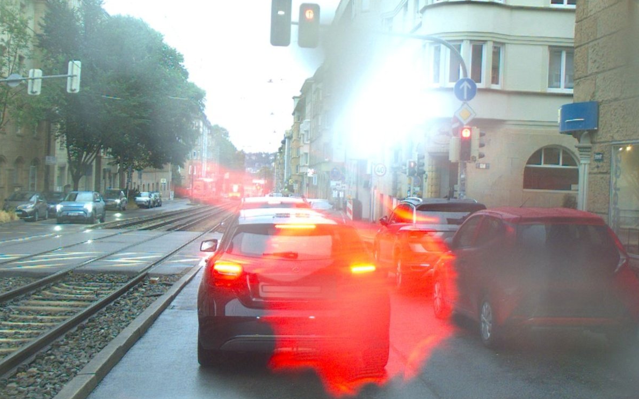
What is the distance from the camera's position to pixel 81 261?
61.3ft

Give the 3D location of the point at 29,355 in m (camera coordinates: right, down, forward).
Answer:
(-2.80, 1.44, 8.31)

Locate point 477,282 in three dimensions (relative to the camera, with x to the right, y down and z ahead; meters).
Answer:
(1.76, 0.88, 9.72)

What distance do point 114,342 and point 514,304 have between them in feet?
13.5

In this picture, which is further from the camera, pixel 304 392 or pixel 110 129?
pixel 110 129

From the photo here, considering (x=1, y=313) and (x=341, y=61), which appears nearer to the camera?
(x=1, y=313)

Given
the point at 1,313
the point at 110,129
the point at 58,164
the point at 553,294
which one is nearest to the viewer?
the point at 553,294

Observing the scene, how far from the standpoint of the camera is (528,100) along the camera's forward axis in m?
34.8

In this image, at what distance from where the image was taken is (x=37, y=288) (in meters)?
14.2

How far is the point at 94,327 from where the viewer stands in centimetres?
1037

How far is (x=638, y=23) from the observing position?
1689 cm

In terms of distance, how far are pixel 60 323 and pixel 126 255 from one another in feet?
32.4

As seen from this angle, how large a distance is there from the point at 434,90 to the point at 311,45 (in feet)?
45.3

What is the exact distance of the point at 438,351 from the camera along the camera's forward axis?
9.01 m

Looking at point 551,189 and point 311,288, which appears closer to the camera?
point 311,288

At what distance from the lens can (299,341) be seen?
7.46 meters

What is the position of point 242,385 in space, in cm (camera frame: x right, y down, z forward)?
(-65, 150, 732)

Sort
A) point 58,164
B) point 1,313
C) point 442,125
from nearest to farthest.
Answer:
point 1,313 → point 442,125 → point 58,164

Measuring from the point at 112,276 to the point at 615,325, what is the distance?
10.2 meters

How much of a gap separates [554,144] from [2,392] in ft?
101

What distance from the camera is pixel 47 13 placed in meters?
55.5

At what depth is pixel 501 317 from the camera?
29.9ft

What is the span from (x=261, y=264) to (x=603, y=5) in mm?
13231
